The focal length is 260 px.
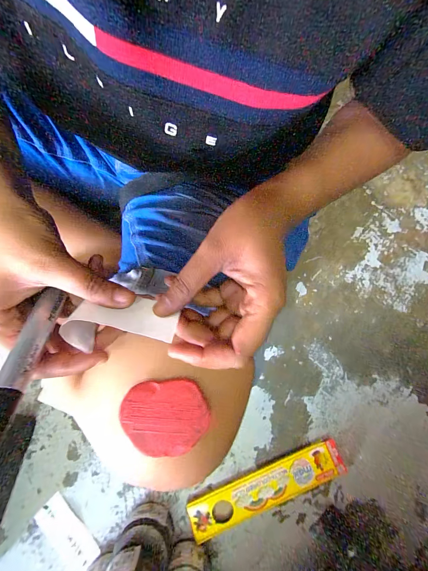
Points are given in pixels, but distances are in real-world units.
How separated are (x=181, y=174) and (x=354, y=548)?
54.6 cm

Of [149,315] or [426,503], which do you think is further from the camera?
[426,503]

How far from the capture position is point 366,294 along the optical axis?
0.47 meters

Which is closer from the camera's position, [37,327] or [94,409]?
[37,327]

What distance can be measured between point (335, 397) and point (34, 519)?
481mm

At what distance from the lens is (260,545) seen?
367 mm

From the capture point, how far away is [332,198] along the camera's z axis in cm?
24.1

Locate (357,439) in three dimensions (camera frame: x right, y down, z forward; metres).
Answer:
(0.225, 0.240, 0.409)

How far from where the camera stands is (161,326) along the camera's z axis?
0.17 metres

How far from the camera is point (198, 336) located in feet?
0.58

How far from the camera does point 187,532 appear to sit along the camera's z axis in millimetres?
370

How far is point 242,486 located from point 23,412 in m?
0.35

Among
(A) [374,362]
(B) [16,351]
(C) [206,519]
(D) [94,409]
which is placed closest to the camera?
(B) [16,351]

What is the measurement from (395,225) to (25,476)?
0.76 meters

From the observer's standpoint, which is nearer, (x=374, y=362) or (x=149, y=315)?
(x=149, y=315)

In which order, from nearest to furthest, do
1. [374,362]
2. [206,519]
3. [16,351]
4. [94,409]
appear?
[16,351] → [94,409] → [206,519] → [374,362]

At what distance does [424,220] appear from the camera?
0.51 m

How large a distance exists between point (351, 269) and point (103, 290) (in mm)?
456

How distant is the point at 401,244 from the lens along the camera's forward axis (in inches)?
19.54

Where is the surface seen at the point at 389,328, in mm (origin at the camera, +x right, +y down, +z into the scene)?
(305, 74, 454)

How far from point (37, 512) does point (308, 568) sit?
385 millimetres

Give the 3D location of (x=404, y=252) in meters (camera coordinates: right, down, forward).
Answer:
(0.359, -0.063, 0.494)

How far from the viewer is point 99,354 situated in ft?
0.59
